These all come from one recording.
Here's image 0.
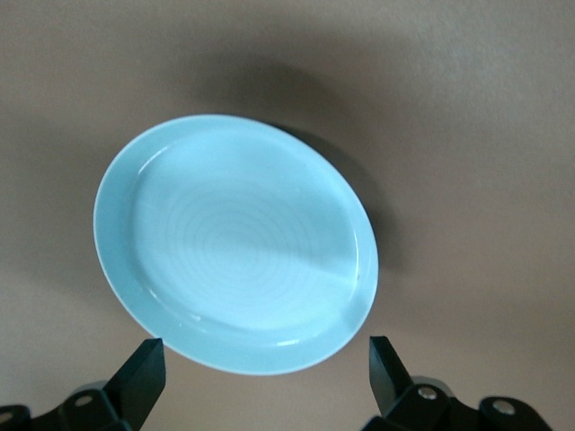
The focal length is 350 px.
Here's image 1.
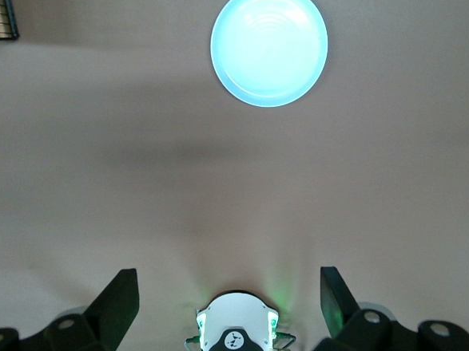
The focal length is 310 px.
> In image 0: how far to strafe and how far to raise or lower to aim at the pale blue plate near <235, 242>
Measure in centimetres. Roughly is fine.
left 2 cm, then up 3 cm
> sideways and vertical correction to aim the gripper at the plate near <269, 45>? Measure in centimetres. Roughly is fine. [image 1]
right 5 cm, then up 20 cm
